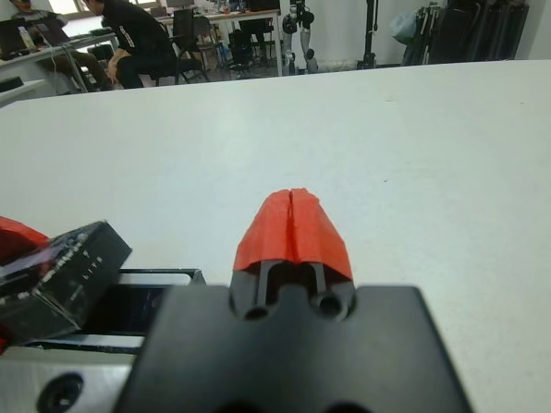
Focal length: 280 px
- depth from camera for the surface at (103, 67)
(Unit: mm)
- 2925 millimetres or so.
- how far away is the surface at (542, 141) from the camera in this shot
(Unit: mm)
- Looks like 259 millimetres.
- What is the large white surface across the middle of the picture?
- A table top
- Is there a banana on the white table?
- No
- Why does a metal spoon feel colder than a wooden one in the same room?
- Metal conducts heat away from your hand faster than wood does.
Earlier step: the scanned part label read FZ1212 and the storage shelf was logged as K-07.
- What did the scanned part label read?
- The scanned part label read FZ1212.
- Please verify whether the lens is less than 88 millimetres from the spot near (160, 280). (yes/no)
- No.
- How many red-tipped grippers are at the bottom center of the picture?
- One
